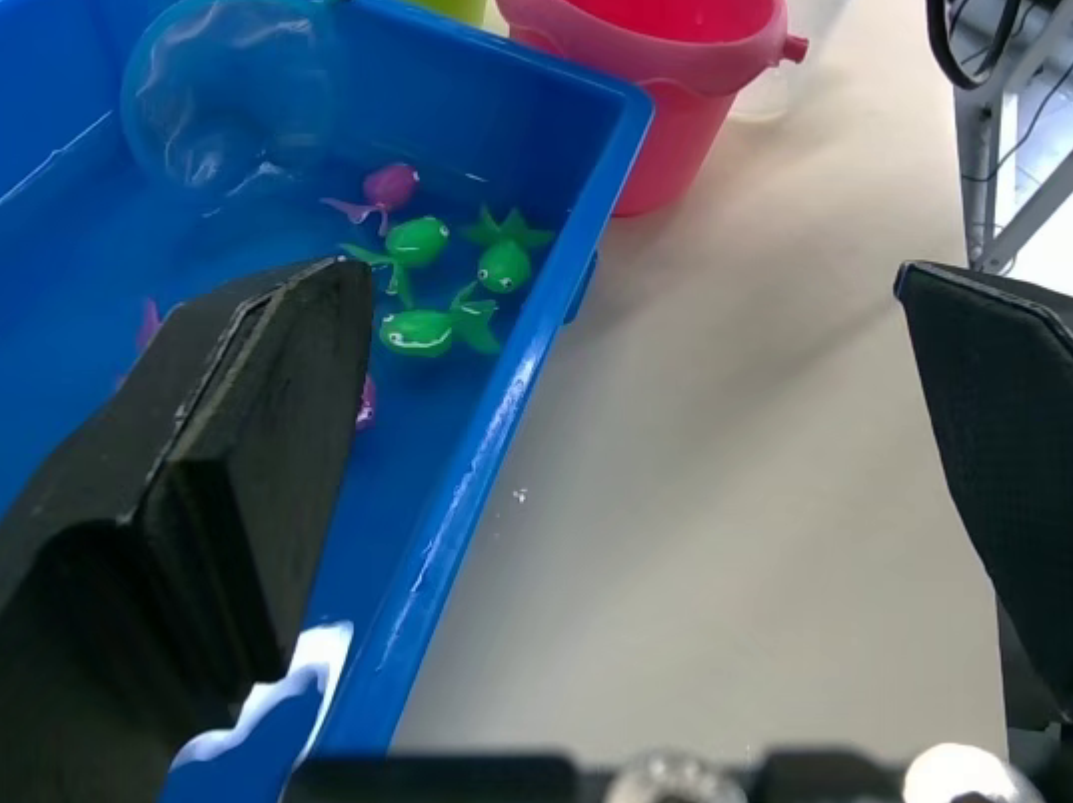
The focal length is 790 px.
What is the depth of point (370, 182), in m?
0.285
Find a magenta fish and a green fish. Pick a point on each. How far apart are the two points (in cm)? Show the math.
Magenta fish: at (388, 186), depth ~ 28.2 cm
Green fish: at (416, 244), depth ~ 26.7 cm
Offset across the image ~ 2.6 cm
Depth offset = 28.2 - 26.7 = 1.5 cm
Straight-line distance = sqrt(offset across the image**2 + depth offset**2) = sqrt(2.6**2 + 1.5**2) = 3.0 cm
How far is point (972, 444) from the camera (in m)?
0.083
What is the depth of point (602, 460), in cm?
25.8
